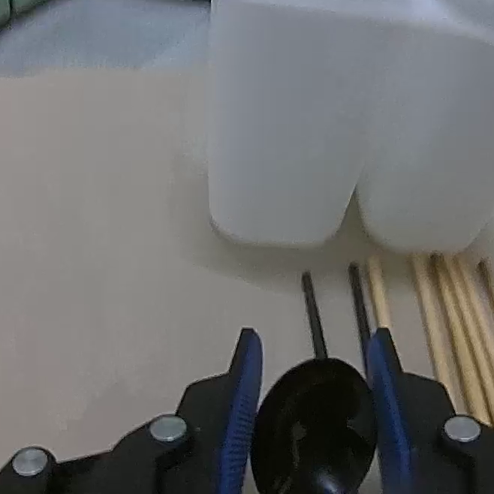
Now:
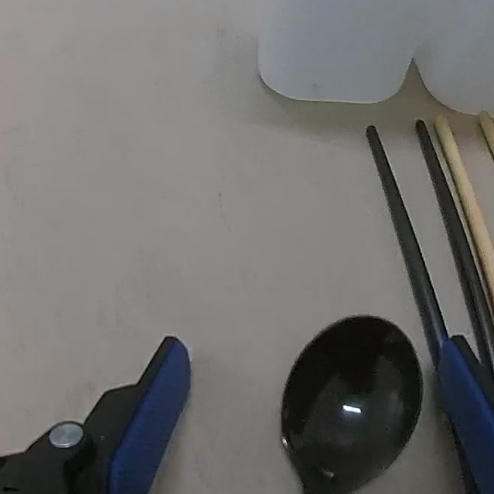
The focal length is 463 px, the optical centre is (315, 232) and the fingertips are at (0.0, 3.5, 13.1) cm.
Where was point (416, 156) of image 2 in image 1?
[345, 301]
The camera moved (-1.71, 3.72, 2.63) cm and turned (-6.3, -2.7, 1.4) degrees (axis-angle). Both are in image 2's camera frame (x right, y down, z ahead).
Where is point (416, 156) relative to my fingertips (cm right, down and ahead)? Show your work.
Match in image 1: (345, 301)
Lens distortion: small
Without the rotation = (345, 301) rotated by (6.3, 2.7, -1.4) degrees = (368, 249)
Parallax in y = 249 - 156 = 93 px
Pixels from centre = 249 - 232 = 17 px
Depth = (focal length * move down - pixels from centre * move ahead) / parallax = (463 * 3.72 - 17 * 2.63) / 93 = (1722.36 - 44.71) / 93 = 1677.65 / 93 = 18.0 cm
Right of the camera = (x - centre x) * depth / focal length = (416 - 315) * 18.0 / 463 = 3.9 cm
Down from the camera = (y - centre y) * depth / focal length = (156 - 232) * 18.0 / 463 = -3.0 cm
Offset = (right, down, depth) - fingertips = (3.9, -3.0, 18.0) - (0.0, 3.5, 13.1) = (3.9, -6.5, 4.9) cm
Is that point where the fingertips would close? no
